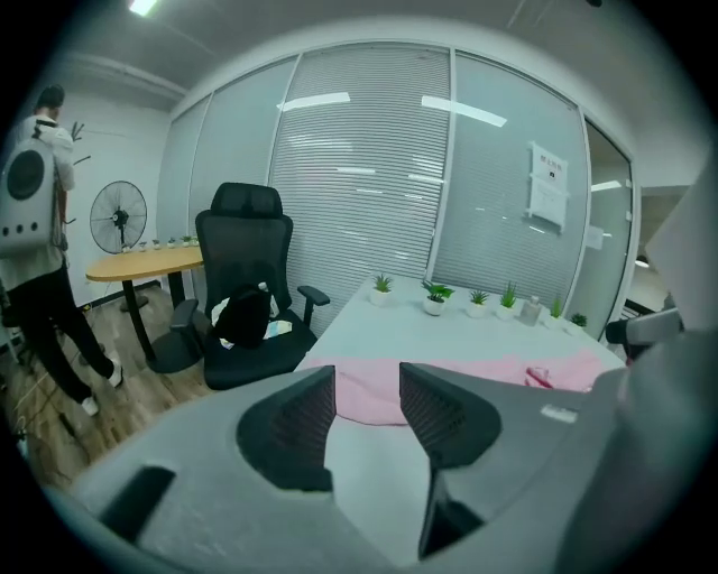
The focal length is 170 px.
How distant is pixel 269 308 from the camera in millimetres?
821

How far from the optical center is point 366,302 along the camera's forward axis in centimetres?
49.1

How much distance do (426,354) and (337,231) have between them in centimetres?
82.9

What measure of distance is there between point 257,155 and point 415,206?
113.3 centimetres

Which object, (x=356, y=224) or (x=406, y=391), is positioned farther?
(x=356, y=224)

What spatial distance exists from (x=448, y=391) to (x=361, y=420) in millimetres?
157

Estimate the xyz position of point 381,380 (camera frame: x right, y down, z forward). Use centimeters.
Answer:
(2.5, 14.1, 22.3)

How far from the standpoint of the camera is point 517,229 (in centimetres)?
75.2

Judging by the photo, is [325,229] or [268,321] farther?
[325,229]

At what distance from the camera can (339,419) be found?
0.157 metres

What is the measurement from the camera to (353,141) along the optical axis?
2.589ft

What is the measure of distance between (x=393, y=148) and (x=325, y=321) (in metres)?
1.122

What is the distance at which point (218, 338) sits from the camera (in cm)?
59.0

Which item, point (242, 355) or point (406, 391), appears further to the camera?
point (242, 355)

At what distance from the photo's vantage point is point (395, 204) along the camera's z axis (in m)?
0.847

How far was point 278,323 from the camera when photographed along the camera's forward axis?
0.781 m

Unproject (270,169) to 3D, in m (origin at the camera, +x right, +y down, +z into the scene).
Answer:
(-0.616, -0.746, 0.906)
